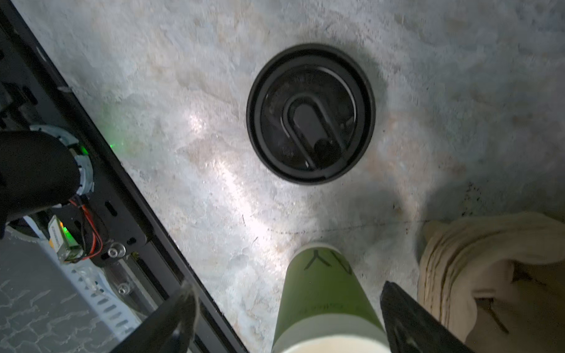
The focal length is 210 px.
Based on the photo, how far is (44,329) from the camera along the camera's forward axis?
25.6 cm

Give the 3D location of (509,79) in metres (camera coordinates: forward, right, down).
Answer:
(0.170, 0.190, -0.076)

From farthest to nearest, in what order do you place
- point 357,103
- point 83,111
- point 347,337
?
point 83,111
point 357,103
point 347,337

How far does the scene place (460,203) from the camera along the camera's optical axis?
0.642 feet

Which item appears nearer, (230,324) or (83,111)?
(83,111)

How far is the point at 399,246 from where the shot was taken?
20.9cm

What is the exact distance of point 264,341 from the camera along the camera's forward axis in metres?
0.247

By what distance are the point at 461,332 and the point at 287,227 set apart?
146 millimetres

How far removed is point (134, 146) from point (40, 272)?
7.17 inches

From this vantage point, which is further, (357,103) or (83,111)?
(83,111)

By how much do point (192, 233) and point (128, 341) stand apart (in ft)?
0.545

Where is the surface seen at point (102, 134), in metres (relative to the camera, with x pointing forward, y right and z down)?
(0.202, -0.169, -0.037)

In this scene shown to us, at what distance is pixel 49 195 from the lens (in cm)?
17.0

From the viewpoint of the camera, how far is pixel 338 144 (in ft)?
0.473

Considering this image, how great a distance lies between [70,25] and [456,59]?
0.324 metres

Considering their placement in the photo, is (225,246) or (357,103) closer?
(357,103)

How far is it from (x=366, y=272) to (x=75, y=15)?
1.128 ft

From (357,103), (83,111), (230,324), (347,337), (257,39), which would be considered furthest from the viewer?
(230,324)

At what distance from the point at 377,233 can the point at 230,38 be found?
215 mm

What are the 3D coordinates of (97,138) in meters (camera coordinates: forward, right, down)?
(0.202, -0.174, -0.033)

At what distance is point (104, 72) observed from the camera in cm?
18.9

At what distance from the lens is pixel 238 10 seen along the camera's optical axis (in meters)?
0.171

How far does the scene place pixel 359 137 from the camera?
0.468ft
